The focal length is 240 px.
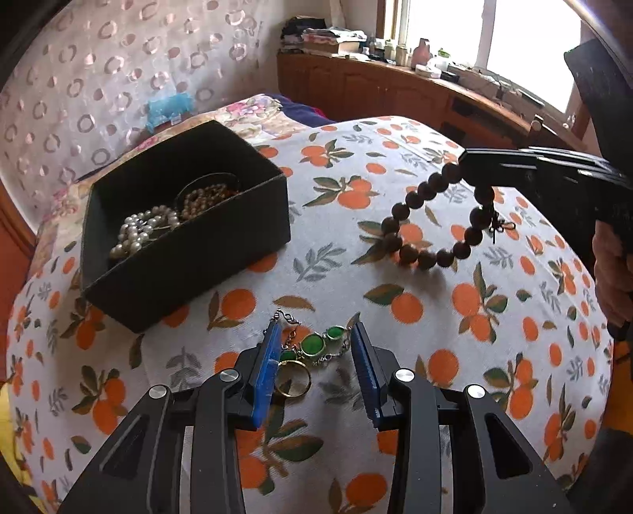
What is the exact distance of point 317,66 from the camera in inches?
49.69

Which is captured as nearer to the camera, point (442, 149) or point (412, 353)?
point (412, 353)

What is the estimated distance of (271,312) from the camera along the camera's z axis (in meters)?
0.139

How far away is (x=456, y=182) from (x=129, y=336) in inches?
8.88

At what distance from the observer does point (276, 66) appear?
1504mm

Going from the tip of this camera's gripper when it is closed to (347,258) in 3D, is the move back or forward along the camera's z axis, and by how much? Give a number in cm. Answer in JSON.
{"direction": "forward", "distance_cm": 3.1}

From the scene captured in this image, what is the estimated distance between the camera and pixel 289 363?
0.396 feet

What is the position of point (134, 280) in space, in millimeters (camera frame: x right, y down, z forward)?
(-91, 6, 97)

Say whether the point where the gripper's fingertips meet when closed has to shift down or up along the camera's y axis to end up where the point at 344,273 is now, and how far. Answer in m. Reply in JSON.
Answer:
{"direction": "up", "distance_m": 0.032}

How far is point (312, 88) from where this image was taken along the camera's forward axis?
1.440m

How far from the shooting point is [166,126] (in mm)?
1215

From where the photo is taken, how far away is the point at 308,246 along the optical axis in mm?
166

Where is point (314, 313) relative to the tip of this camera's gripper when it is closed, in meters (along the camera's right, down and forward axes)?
(-0.001, -0.009, 0.008)

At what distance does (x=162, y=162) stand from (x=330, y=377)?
0.208m

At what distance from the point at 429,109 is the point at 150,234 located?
1.315 m

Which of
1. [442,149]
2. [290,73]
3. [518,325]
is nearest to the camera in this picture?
[518,325]

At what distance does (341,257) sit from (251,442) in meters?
0.125

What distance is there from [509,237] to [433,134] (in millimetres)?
205

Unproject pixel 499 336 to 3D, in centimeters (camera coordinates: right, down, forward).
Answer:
(12.7, 4.6, 12.9)

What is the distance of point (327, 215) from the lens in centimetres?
18.3

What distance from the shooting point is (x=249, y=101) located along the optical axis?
3.474 ft

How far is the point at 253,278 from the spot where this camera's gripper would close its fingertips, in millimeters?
53

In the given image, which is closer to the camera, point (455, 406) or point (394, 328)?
point (455, 406)

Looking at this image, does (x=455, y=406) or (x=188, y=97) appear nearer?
(x=455, y=406)

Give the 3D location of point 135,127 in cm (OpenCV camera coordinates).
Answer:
(-132.9, -104.1, 118.7)

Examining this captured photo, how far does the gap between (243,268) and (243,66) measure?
6.724ft

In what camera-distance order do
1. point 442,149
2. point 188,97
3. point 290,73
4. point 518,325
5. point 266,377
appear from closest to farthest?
point 266,377 → point 518,325 → point 442,149 → point 188,97 → point 290,73
